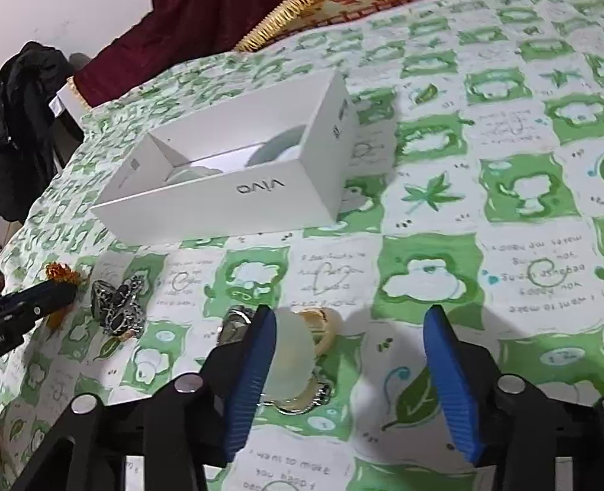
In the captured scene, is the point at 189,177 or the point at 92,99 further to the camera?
the point at 92,99

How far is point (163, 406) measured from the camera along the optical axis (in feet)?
0.233

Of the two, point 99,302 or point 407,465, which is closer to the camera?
point 407,465

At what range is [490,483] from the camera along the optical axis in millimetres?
84

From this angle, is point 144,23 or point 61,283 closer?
point 61,283

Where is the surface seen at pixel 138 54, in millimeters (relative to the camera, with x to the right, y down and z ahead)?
(-278, -302, 492)

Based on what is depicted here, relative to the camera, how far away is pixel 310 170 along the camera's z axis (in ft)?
0.545

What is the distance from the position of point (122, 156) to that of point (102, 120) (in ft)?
0.916

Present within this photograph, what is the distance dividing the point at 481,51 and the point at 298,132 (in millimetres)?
161

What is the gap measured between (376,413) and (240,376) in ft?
0.189

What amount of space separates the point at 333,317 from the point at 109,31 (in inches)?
43.33

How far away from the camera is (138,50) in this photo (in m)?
0.488

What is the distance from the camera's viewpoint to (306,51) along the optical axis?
37.6 centimetres

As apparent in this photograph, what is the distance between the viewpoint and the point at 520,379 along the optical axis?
71 mm

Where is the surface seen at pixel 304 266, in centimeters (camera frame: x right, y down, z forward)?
(0.1, 1.0, 17.7)

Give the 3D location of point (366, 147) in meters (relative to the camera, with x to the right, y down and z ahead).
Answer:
(0.039, -0.060, 0.217)

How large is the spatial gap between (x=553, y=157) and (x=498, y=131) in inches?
1.48

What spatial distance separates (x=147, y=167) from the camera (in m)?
0.295

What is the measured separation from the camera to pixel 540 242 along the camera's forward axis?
4.91 inches

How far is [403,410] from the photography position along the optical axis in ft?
0.372

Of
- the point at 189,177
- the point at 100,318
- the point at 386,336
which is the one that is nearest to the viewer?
the point at 386,336

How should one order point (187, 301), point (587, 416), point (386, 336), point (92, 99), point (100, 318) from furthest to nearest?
point (92, 99) → point (100, 318) → point (187, 301) → point (386, 336) → point (587, 416)

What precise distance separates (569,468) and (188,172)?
302 mm
